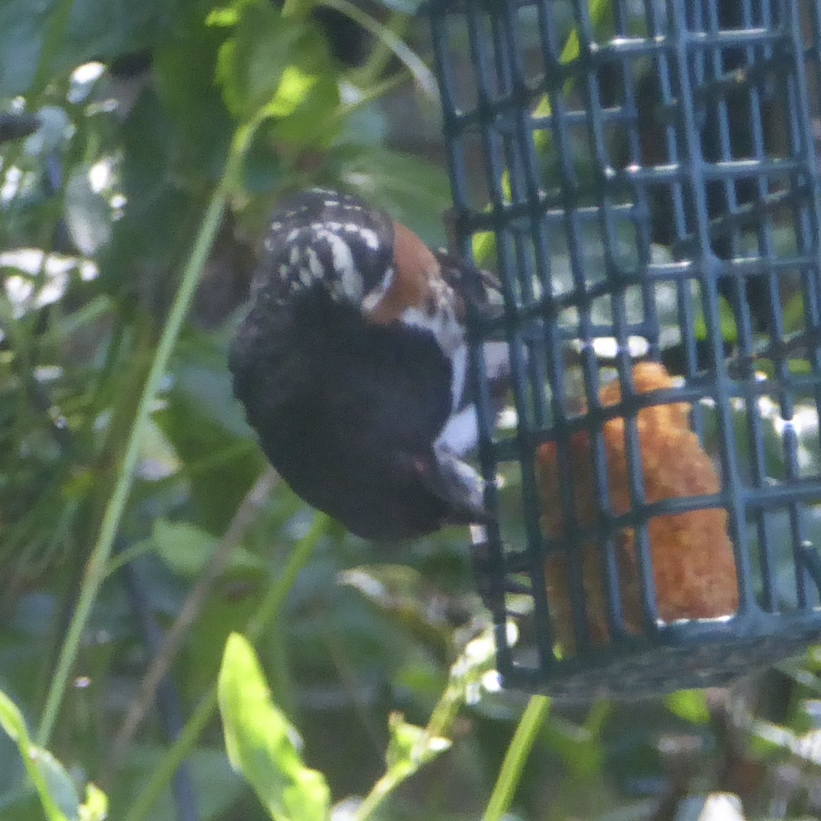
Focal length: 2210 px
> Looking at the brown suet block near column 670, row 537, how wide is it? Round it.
4 cm
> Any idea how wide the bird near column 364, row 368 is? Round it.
7 cm
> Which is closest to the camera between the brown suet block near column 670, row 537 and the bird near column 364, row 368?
the brown suet block
